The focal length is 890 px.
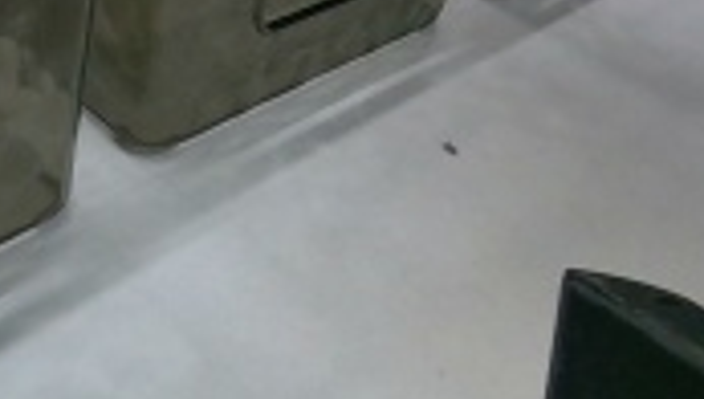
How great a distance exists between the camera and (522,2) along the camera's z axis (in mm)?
376

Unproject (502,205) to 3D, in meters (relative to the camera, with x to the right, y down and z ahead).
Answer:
(0.042, 0.002, 0.276)

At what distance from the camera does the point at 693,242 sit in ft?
0.954

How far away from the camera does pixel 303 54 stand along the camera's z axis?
0.276m

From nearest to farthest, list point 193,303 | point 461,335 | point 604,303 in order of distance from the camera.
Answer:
point 604,303 → point 193,303 → point 461,335

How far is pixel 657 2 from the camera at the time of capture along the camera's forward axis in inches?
16.07

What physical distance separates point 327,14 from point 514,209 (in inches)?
3.14

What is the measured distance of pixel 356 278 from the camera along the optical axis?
0.235 m

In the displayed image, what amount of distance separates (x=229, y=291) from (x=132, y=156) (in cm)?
5.3

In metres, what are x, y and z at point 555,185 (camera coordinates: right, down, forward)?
(0.060, -0.004, 0.291)

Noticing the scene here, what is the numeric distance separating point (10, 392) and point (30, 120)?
59mm

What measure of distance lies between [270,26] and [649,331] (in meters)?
0.180

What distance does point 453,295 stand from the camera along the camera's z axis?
9.53 inches

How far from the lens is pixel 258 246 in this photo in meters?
0.233

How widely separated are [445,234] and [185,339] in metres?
0.088

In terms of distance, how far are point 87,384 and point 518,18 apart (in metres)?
0.241

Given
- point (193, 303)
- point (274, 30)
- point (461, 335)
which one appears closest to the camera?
point (193, 303)

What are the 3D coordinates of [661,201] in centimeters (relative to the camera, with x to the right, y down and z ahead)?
(9.3, 0.1, 30.1)

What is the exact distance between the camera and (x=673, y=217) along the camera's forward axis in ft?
0.975

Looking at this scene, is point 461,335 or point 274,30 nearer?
point 461,335

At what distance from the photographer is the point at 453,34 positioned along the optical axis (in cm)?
34.2

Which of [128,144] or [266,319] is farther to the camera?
[128,144]

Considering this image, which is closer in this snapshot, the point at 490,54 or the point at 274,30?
the point at 274,30
